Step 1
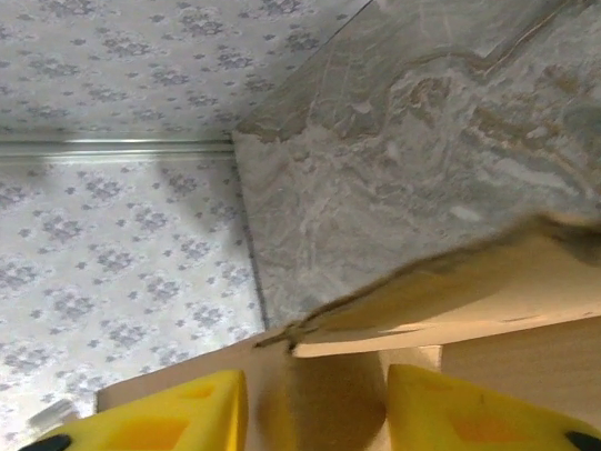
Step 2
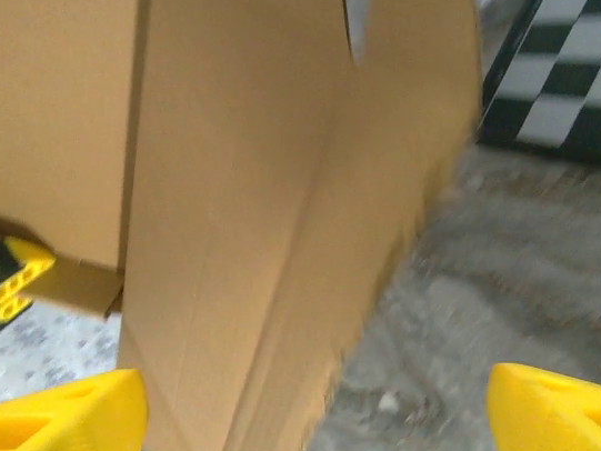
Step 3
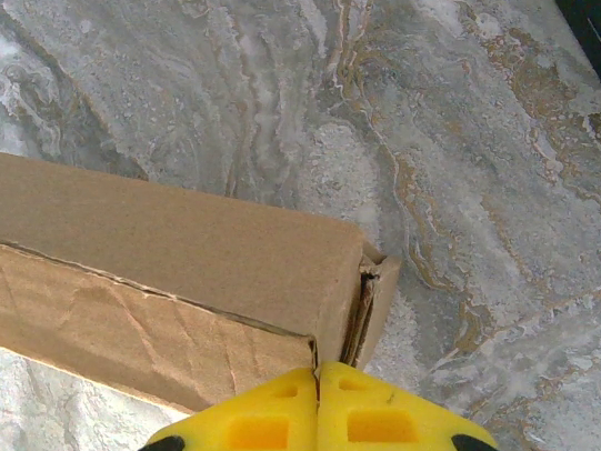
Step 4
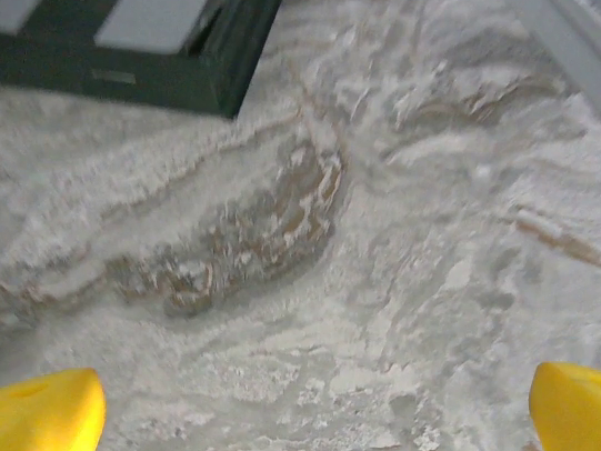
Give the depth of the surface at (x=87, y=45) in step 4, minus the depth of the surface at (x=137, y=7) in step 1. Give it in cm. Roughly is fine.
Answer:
-22 cm
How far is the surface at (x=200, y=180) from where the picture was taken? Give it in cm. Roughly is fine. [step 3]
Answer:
about 30 cm
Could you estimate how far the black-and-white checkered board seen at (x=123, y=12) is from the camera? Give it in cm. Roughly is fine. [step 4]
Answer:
about 20 cm
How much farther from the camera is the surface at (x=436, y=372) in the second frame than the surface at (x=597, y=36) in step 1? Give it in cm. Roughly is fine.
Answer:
9 cm
